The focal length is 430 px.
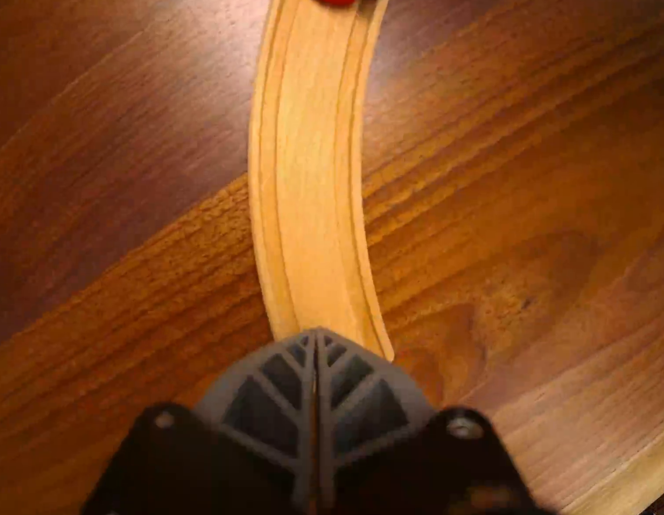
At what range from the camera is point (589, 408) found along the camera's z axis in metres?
0.192

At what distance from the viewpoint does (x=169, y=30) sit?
144mm

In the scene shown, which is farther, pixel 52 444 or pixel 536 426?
pixel 536 426

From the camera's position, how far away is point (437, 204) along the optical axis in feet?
0.551

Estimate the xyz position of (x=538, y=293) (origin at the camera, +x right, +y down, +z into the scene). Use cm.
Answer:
(8.8, 1.6, 18.0)

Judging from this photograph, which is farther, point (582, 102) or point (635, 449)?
point (635, 449)

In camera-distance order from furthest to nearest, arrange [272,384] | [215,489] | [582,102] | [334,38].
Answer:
[582,102] → [334,38] → [272,384] → [215,489]

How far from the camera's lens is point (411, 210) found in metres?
0.167

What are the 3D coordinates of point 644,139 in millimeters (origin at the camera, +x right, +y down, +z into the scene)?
(141, -51, 176)

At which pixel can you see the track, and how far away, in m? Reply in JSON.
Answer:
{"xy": [309, 180], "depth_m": 0.150}

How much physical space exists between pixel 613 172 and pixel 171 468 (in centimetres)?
19.7

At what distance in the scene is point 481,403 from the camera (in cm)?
18.4

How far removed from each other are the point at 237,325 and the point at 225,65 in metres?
0.099

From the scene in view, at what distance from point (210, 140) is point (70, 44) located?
0.065 meters

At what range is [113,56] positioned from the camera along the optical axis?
0.469 ft

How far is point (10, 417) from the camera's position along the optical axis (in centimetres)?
15.8

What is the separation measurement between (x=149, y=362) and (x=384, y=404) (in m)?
0.109

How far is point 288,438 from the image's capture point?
0.081 metres
